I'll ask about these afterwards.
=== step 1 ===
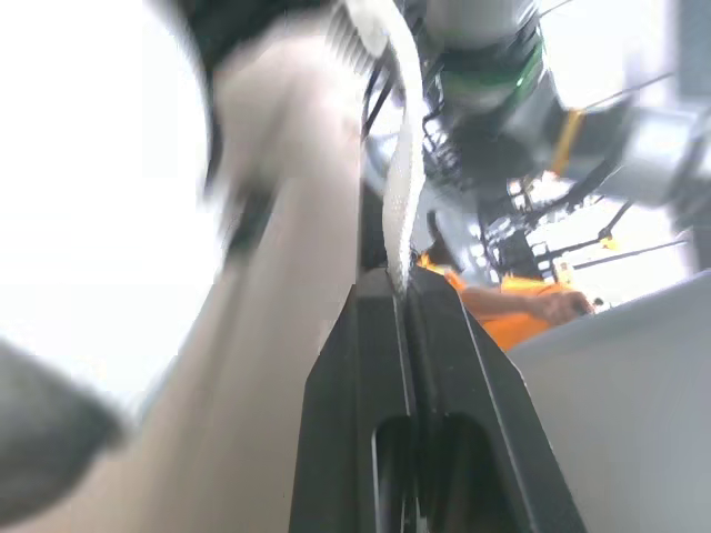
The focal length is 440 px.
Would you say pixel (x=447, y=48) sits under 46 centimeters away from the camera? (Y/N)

Y.

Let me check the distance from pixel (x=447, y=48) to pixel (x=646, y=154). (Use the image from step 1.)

14.8 centimeters.

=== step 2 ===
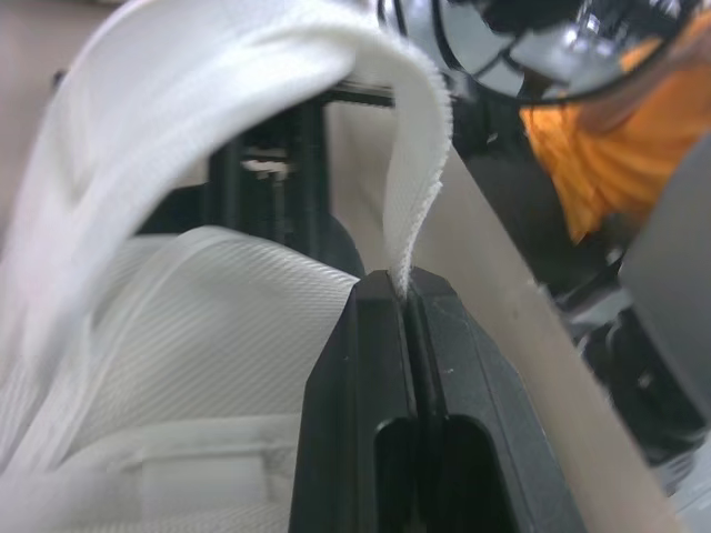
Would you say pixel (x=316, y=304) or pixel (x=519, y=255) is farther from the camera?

Pixel (x=519, y=255).

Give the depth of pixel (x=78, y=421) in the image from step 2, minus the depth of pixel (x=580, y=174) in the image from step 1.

-22.7 centimeters.

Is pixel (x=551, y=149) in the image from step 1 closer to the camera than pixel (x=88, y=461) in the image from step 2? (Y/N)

N.

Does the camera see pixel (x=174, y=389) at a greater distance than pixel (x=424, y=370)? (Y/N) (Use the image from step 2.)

Y.

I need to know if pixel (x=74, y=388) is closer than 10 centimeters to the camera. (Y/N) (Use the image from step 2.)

Y.

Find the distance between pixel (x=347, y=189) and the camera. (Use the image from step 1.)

29.6 centimeters.

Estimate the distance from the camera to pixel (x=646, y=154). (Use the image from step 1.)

28.4 centimeters.

